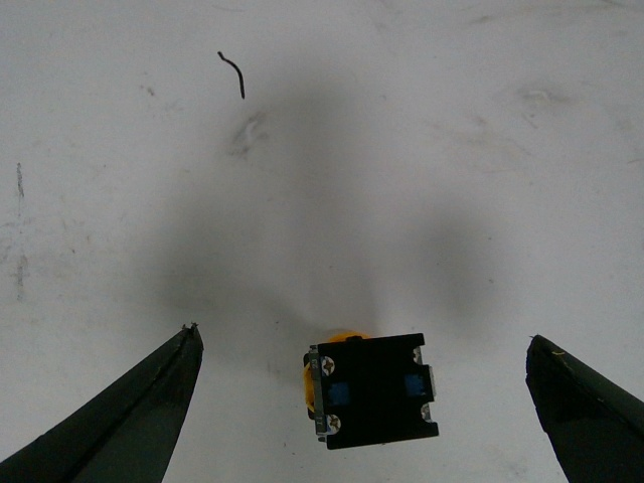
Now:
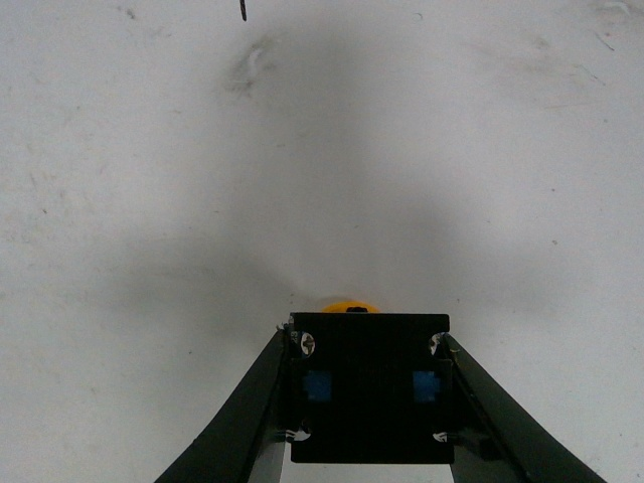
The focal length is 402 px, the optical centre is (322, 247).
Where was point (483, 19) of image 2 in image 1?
[434, 101]
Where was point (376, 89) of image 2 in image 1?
[348, 155]
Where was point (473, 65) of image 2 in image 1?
[426, 138]
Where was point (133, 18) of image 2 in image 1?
[152, 95]
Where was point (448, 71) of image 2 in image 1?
[406, 142]
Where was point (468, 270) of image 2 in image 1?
[421, 303]
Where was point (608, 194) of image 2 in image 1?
[533, 242]
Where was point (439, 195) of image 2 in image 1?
[398, 242]
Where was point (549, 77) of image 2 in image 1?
[487, 148]
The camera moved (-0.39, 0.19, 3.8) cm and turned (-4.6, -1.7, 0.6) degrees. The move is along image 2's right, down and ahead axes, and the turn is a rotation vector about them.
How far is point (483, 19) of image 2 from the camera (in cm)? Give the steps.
Same point in image 1: (434, 101)
Lens distortion: small
Corrected for the turn = (434, 101) rotated by (4.6, 1.7, -0.6) degrees = (449, 60)
Shift in y = 60 - 19 = 41 px
Pixels from centre = 60 - 247 = -187 px
Depth = (focal length · move down - pixels from centre · move ahead) / shift = (402 · 0.19 - (-187) · 3.8) / 41 = (76.38 - (-710.6)) / 41 = 786.98 / 41 = 19.2 cm
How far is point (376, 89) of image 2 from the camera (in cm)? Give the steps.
Same point in image 1: (348, 155)
Lens distortion: small
Corrected for the turn = (348, 155) rotated by (4.6, 1.7, -0.6) degrees = (360, 120)
Shift in y = 120 - 89 = 31 px
Pixels from centre = 120 - 247 = -127 px
Depth = (focal length · move down - pixels from centre · move ahead) / shift = (402 · 0.19 - (-127) · 3.8) / 31 = (76.38 - (-482.6)) / 31 = 558.98 / 31 = 18.0 cm
